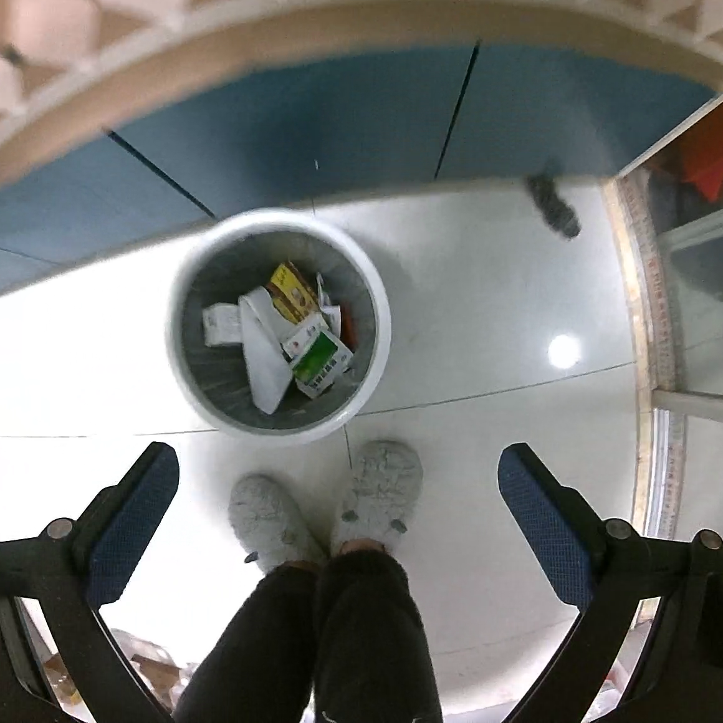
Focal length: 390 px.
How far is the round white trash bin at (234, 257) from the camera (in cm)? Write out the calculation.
Physical span ≈ 24.4 cm
Edge pixels: (272, 443), (286, 210)
Span in pixels = √((286 - 272)² + (443 - 210)²) = 233 px
Distance from the camera = focal length · physical span / span in pixels = 390 · 24.4 / 233 = 40.8 cm
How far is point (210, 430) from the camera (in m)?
0.650
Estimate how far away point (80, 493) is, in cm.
67.0
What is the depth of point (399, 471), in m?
0.592
